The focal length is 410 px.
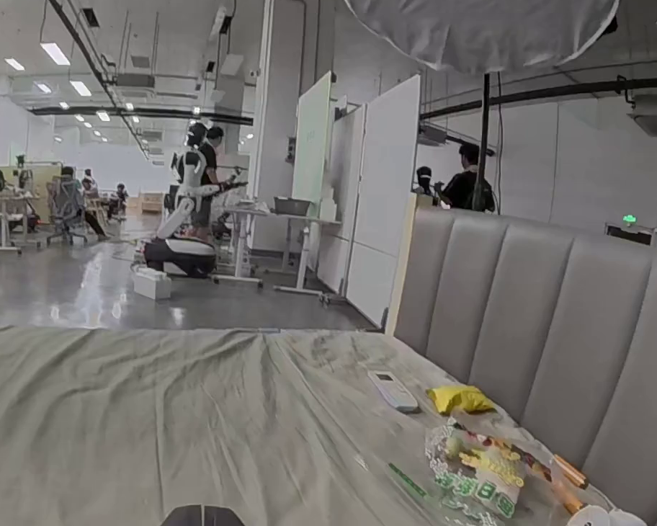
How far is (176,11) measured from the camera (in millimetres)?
6189

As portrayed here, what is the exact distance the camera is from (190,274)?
381.6 cm

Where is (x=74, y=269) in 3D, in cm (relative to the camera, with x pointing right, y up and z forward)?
(-260.1, 1.0, 367.9)

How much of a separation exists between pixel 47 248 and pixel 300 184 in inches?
136.13

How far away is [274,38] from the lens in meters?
5.68

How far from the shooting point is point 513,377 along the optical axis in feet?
2.31

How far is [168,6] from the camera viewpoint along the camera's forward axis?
6.07m

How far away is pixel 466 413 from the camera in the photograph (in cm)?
67.8

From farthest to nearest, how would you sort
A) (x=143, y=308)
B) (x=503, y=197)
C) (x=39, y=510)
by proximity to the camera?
(x=503, y=197), (x=143, y=308), (x=39, y=510)

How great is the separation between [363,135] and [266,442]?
333.3 centimetres

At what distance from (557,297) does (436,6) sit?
0.82 meters

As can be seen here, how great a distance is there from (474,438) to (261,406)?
316 mm

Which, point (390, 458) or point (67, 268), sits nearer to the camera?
point (390, 458)

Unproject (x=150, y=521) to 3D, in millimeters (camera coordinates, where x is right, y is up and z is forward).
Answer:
(-158, -246, 308)

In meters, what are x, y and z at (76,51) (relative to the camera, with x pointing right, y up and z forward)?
(-4.297, 4.238, 6.087)

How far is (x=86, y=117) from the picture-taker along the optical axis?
6.18 metres

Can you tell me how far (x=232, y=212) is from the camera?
399.2cm

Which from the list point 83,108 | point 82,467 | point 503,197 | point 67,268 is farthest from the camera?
point 503,197

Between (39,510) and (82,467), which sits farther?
(82,467)

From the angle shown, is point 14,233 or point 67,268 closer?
point 67,268

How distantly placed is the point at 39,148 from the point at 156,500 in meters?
7.65

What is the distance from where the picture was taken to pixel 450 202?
410.0 cm

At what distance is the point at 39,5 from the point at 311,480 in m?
7.80
